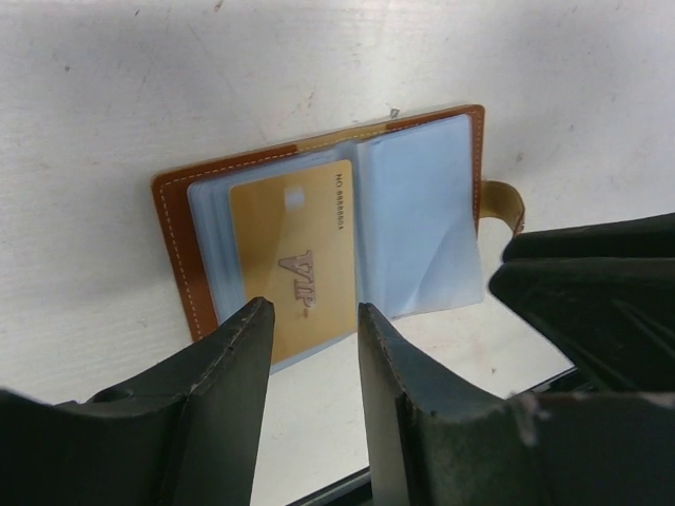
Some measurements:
What's the distance from my viewpoint to the surface at (155, 259)? Tell me briefly.
Answer:
17.4 centimeters or so.
Range to the surface at (501, 375)? Tell me briefly.
Answer:
It's roughly 33.8 centimeters from the lens.
is the tan-gold credit card seen at (295, 264) behind the surface at (182, 52) depth-wise
Answer yes or no.
Answer:
Yes.
Where along the depth axis is the surface at (647, 239), counting from the camera? Tell me briefly.
Answer:
The camera is 14.3 centimeters from the surface at (647, 239).
Say the depth of the surface at (649, 150). Tell me briefly.
Answer:
32.5 centimeters from the camera.
Report the depth value at the surface at (99, 82). Tell me briefly.
Answer:
It's about 14.3 centimeters away.
If I'm looking through this camera, how far away is the surface at (63, 50)? Tell me briefly.
Answer:
It's roughly 13.5 centimeters from the lens.
Report the point-to-point distance between the surface at (649, 150) and the tan-gold credit card seen at (295, 264). Tell me briefly.
Answer:
Close to 28.3 centimeters.
